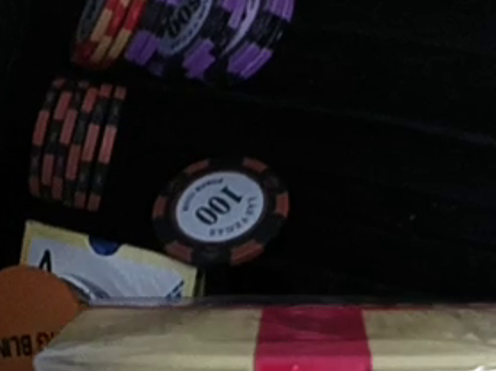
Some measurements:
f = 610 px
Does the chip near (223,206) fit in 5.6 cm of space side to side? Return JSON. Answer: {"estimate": true}
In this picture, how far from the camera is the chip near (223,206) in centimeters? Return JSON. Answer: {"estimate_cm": 17.1}
